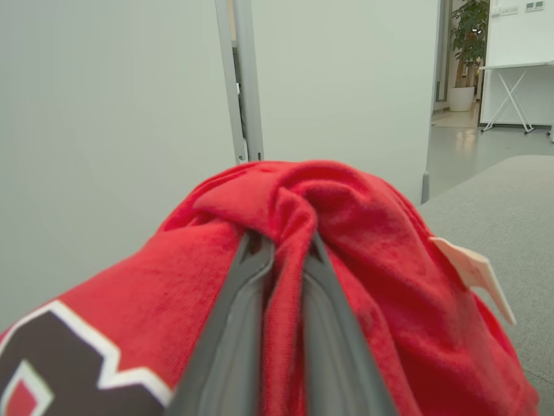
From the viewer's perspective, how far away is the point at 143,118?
56.3 cm

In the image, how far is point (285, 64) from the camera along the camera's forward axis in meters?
0.75

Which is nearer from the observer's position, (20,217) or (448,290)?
(448,290)

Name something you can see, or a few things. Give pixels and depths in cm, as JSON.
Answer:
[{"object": "clothing", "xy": [374, 268], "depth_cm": 10.3}]

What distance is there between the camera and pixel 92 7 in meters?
0.47

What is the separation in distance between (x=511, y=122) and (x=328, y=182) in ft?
14.10

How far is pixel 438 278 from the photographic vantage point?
0.375 ft

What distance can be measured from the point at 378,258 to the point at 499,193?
807mm

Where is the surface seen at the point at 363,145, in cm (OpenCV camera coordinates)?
(28.7, -20.4, 104.3)

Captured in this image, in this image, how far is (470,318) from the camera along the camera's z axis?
12.0 centimetres

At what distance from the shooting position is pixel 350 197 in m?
0.10

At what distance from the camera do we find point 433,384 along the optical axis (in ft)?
0.36

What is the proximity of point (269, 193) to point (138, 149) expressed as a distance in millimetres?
548

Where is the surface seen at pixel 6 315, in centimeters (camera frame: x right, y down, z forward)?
(-42.6, 17.0, 47.9)

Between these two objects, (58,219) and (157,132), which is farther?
(157,132)

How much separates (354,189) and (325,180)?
0.01 m

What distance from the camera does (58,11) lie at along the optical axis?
442 mm

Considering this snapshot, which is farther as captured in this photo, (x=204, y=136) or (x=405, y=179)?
(x=405, y=179)
